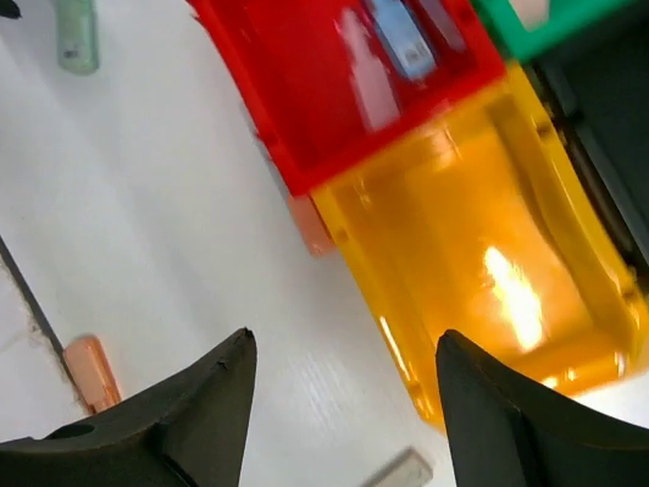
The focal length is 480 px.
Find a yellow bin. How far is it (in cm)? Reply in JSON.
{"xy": [466, 230], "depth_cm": 30.9}
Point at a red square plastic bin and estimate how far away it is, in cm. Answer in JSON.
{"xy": [271, 20], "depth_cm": 32.0}
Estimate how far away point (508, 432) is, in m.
0.08
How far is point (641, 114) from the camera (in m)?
0.28
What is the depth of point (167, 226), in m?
0.35
